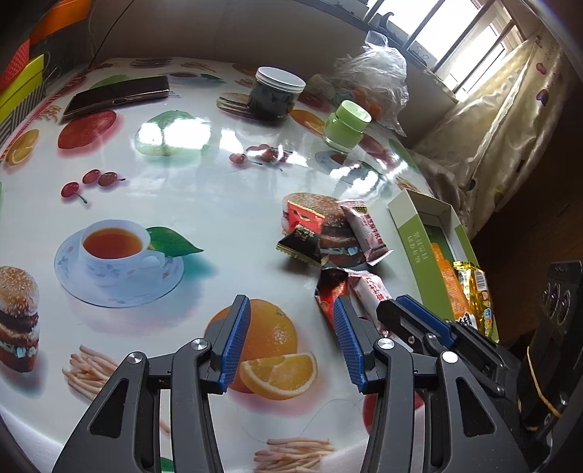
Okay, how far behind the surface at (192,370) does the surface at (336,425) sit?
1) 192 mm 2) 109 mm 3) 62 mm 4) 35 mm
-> 3)
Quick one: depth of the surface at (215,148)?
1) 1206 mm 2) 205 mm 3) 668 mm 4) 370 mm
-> 2)
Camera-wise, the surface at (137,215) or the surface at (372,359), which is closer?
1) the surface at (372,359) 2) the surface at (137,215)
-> 1)
